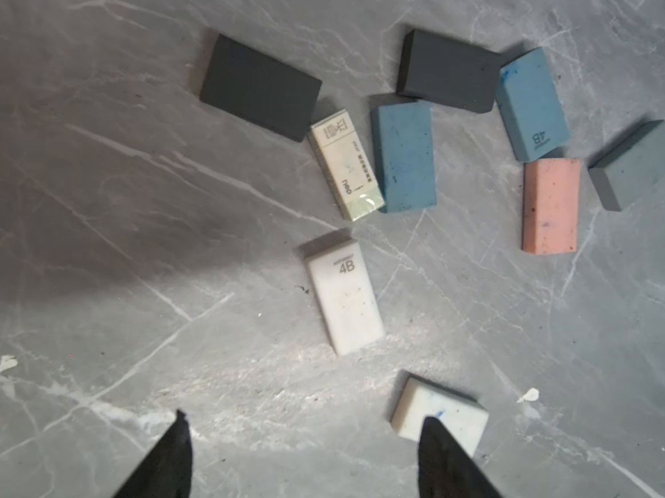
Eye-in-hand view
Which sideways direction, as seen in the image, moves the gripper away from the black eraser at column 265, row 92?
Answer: right
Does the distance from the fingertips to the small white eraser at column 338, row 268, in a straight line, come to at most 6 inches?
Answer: yes
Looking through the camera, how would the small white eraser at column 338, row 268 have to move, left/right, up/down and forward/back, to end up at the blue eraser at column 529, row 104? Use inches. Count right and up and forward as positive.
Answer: [+3.6, +2.8, +0.5]
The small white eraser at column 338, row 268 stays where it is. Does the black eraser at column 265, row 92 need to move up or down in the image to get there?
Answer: down
